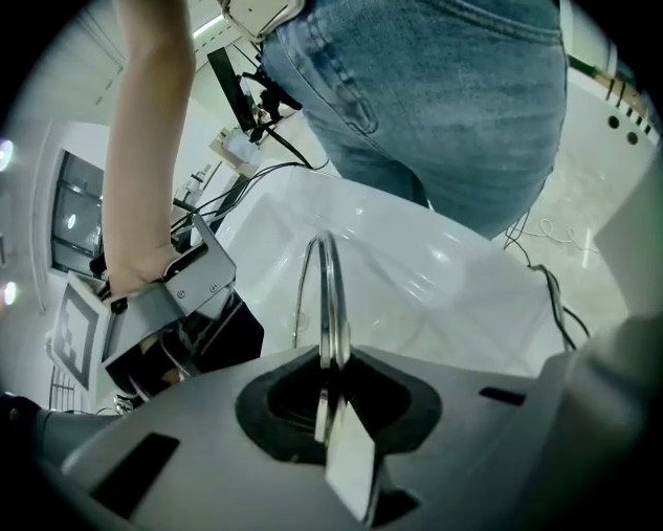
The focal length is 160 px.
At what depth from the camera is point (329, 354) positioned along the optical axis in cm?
8.8

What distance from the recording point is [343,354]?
8.8 centimetres

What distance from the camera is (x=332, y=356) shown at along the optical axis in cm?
8.7

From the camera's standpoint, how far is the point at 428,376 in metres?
0.056

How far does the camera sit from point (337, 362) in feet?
0.282

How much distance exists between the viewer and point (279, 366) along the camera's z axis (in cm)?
6.8

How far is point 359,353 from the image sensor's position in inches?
3.30

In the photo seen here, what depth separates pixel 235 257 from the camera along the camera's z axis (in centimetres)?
32.6

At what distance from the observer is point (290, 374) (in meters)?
0.063
